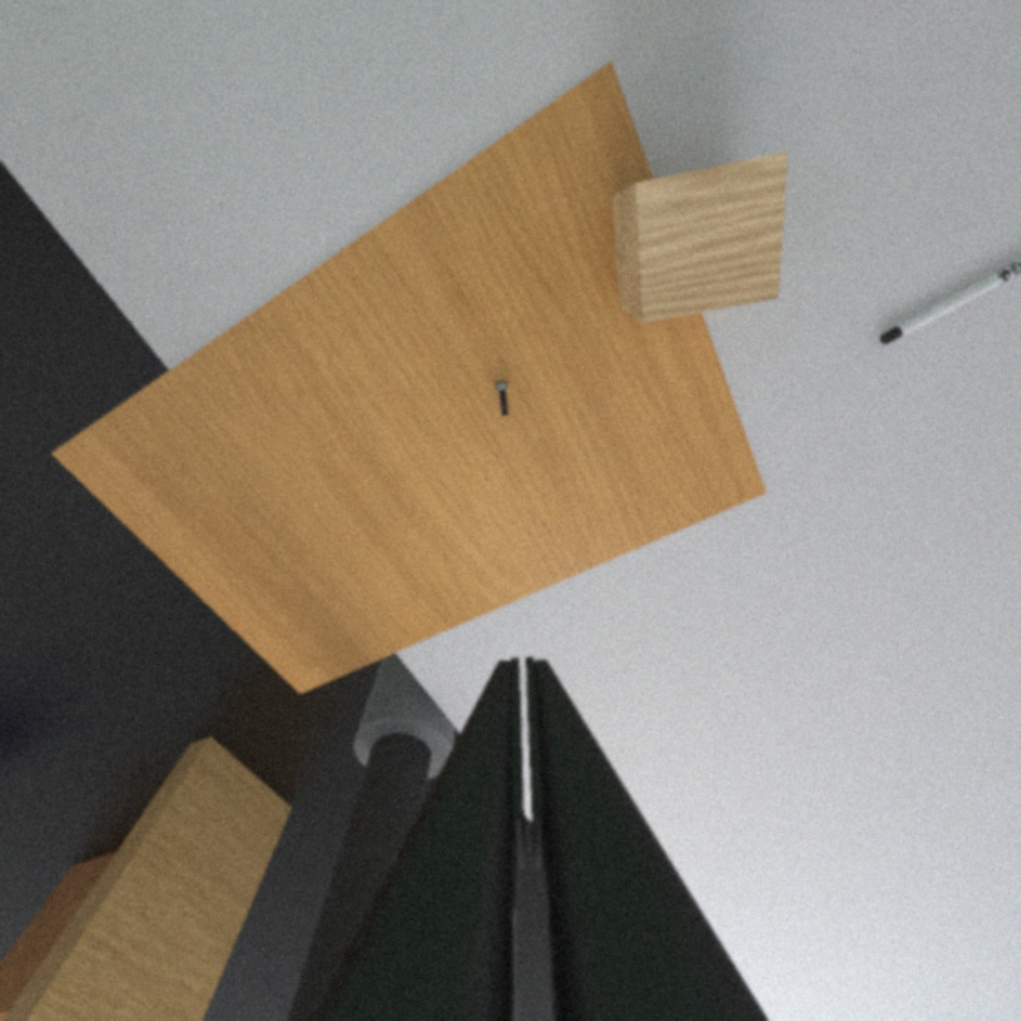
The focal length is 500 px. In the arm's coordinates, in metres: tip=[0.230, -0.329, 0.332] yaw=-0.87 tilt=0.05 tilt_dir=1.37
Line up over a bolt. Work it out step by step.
Bolt: pixel (502, 391)
Spot straight below the gripper: (525, 371)
Offset right in the picture ≈ -0.015 m
Offset up in the picture ≈ -0.011 m
Picture right, in the arm's axes = (cos(yaw), sin(yaw)) = (cos(-0.87), sin(-0.87)) = (0.645, -0.764)
Picture up, in the arm's axes = (-sin(yaw), cos(yaw)) = (0.764, 0.645)
Move = offset right × picture right + offset up × picture up = -0.015 × (0.645, -0.764) + (-0.011) × (0.764, 0.645) = (-0.018, 0.004) m
New position = tip + move = (0.230, -0.329) + (-0.018, 0.004) = (0.212, -0.325) m
Length of the move = √((-0.018)² + 0.004²) = 0.018 m
Lined up already (within 0.02 m)? 0.018 < 0.02, so yes
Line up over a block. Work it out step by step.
Block: pixel (701, 239)
Spot straight below the gripper: (525, 371)
Offset right in the picture ≈ 0.079 m
Offset up in the picture ≈ 0.069 m
Picture right, in the arm's axes = (cos(yaw), sin(yaw)) = (cos(-0.87), sin(-0.87)) = (0.645, -0.764)
Picture up, in the arm's axes = (-sin(yaw), cos(yaw)) = (0.764, 0.645)
Move = offset right × picture right + offset up × picture up = 0.079 × (0.645, -0.764) + 0.069 × (0.764, 0.645) = (0.104, -0.016) m
New position = tip + move = (0.230, -0.329) + (0.104, -0.016) = (0.334, -0.345) m
Length of the move = √(0.104² + (-0.016)²) = 0.105 m
Lined up already (within 0.02 m)? 0.105 ≥ 0.02, so no
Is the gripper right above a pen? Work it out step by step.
Pen: pixel (952, 303)
Spot straight below the gripper: (525, 371)
Offset right in the picture ≈ 0.244 m
Offset up in the picture ≈ 0.032 m
Picture right, in the arm's axes = (cos(yaw), sin(yaw)) = (cos(-0.87), sin(-0.87)) = (0.645, -0.764)
Picture up, in the arm's axes = (-sin(yaw), cos(yaw)) = (0.764, 0.645)
Move = offset right × picture right + offset up × picture up = 0.244 × (0.645, -0.764) + 0.032 × (0.764, 0.645) = (0.182, -0.166) m
New position = tip + move = (0.230, -0.329) + (0.182, -0.166) = (0.412, -0.495) m
Length of the move = √(0.182² + (-0.166)²) = 0.246 m
Lined up (within 0.02 m)? 0.246 ≥ 0.02, so no
